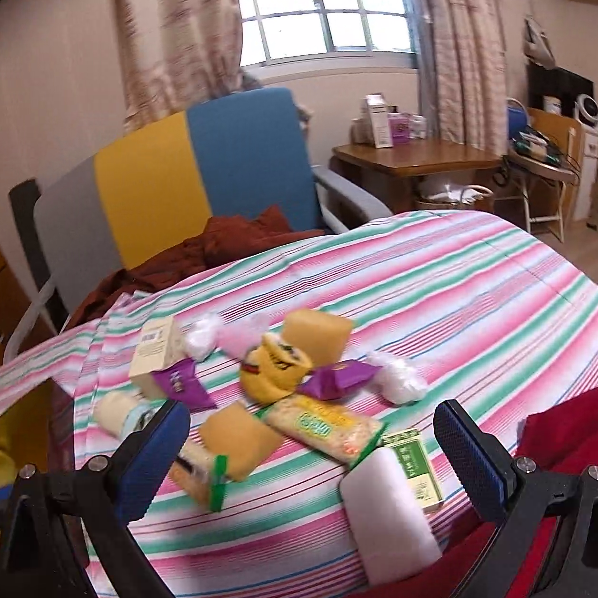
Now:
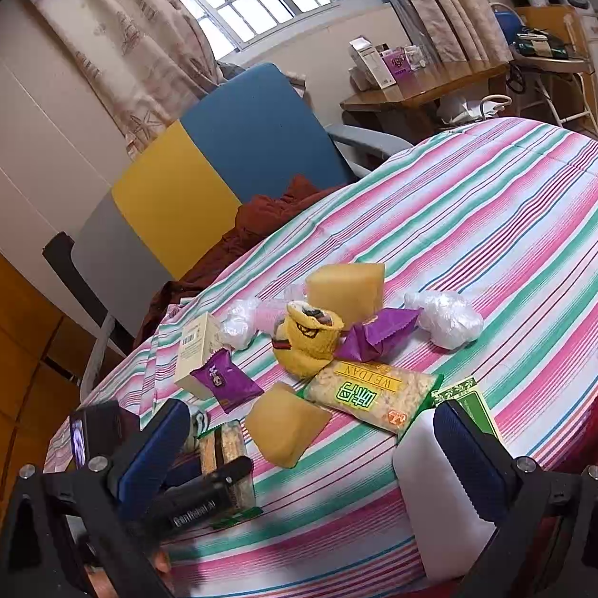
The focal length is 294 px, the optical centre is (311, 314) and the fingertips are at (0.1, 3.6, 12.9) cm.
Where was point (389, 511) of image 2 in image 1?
[334, 528]
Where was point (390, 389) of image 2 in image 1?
[345, 426]
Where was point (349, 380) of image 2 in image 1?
[308, 412]
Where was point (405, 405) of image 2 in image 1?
[357, 440]
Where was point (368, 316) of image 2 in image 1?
[334, 362]
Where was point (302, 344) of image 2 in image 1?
[271, 373]
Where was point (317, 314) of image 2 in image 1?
[289, 350]
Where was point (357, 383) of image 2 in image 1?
[315, 416]
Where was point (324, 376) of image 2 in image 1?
[284, 405]
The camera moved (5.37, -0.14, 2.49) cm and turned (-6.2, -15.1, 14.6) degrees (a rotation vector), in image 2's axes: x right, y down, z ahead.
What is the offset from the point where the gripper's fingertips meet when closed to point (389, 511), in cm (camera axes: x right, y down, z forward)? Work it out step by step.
Same point in image 1: (334, 528)
Lens distortion: noticeable, but triangulation still works here
Corrected for the turn = (334, 528) rotated by (6.2, 15.1, -14.6) degrees = (462, 475)
Disparity in x = 462 − 389 = 73 px
Pixels from centre = 462 − 311 = 151 px
Depth = (focal length × move right − pixels from centre × move ahead) / disparity = (294 × 5.37 − 151 × 2.49) / 73 = (1578.78 − 375.99) / 73 = 1202.79 / 73 = 16.5 cm
Right of the camera ≈ 5.4 cm
Down from the camera ≈ 13.7 cm
Offset = (right, down, depth) − fingertips = (5.4, 13.7, 16.5) − (0.1, 3.6, 12.9) = (5.3, 10.1, 3.6) cm
Between the fingers? no
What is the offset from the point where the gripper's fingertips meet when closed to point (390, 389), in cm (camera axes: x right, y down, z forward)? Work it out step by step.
Same point in image 1: (345, 426)
Lens distortion: small
Corrected for the turn = (345, 426) rotated by (6.2, 15.1, -14.6) degrees = (450, 376)
Disparity in x = 450 − 390 = 60 px
Pixels from centre = 450 − 311 = 139 px
Depth = (focal length × move right − pixels from centre × move ahead) / disparity = (294 × 5.37 − 139 × 2.49) / 60 = (1578.78 − 346.11) / 60 = 1232.67 / 60 = 20.5 cm
Right of the camera ≈ 5.8 cm
Down from the camera ≈ 5.5 cm
Offset = (right, down, depth) − fingertips = (5.8, 5.5, 20.5) − (0.1, 3.6, 12.9) = (5.7, 1.9, 7.6) cm
Between the fingers? no
